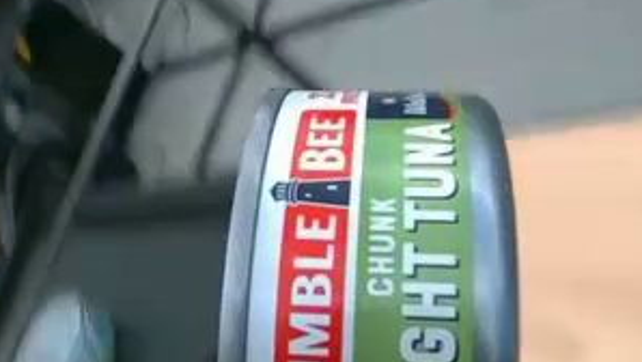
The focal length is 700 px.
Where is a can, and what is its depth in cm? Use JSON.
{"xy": [367, 347], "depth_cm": 8.0}
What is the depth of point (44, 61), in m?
2.235
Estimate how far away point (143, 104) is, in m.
2.581
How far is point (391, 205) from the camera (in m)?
0.086
